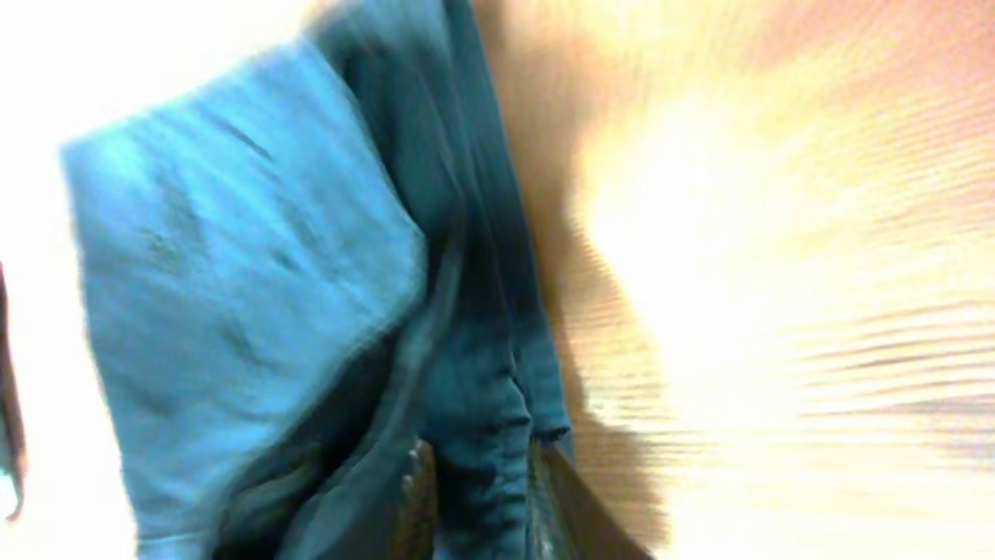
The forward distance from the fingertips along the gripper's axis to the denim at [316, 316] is 12 centimeters.
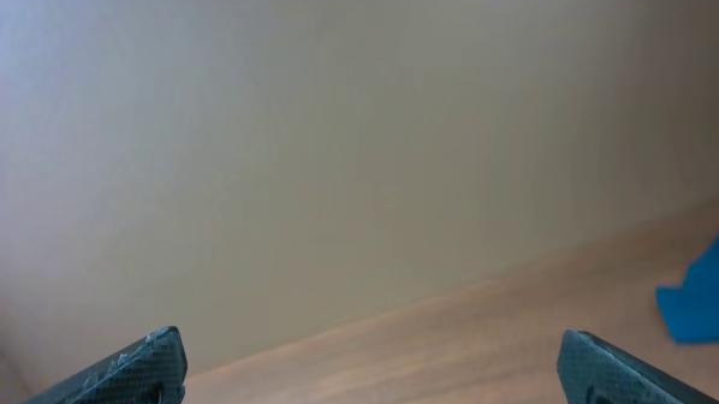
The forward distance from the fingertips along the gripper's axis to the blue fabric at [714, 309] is 22 centimeters.
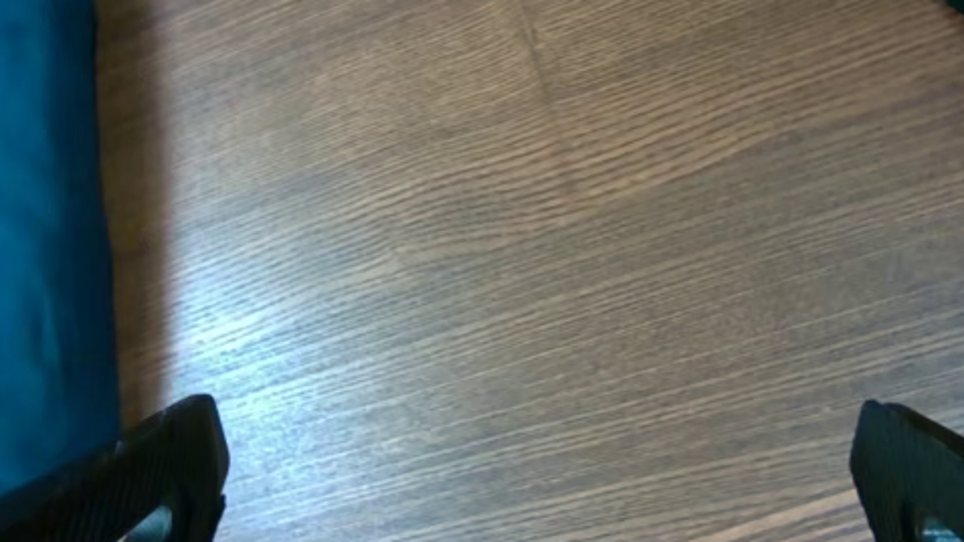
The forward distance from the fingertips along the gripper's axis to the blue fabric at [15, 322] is 13 centimeters.
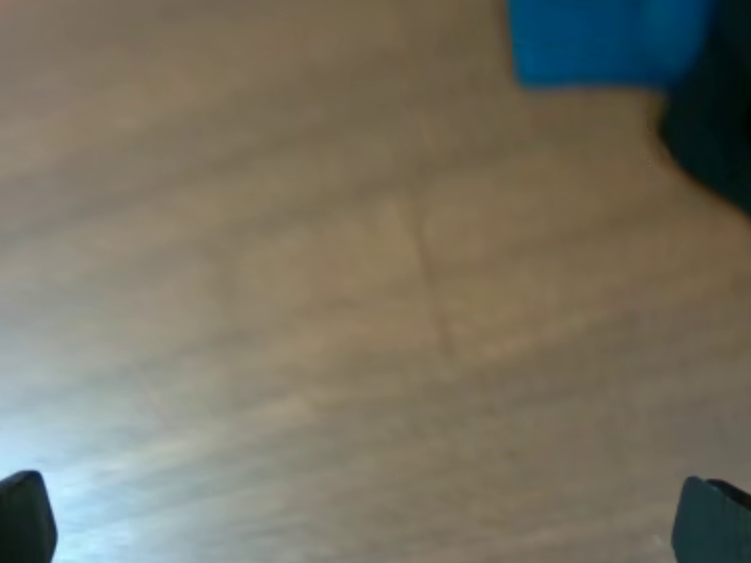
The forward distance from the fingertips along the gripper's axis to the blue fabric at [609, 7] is 30 centimeters.
